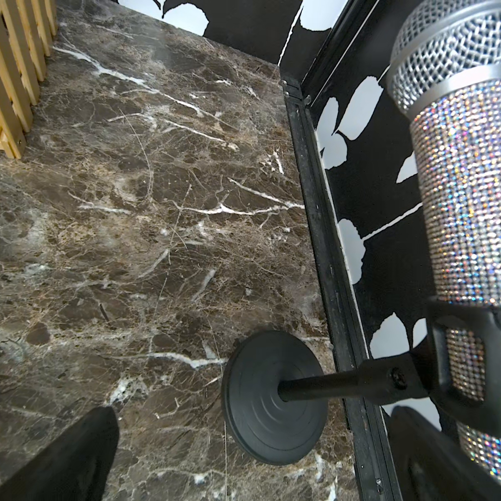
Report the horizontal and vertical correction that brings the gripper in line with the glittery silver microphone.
Right by 8.2 cm, up by 10.7 cm.
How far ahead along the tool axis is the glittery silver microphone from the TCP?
7.2 cm.
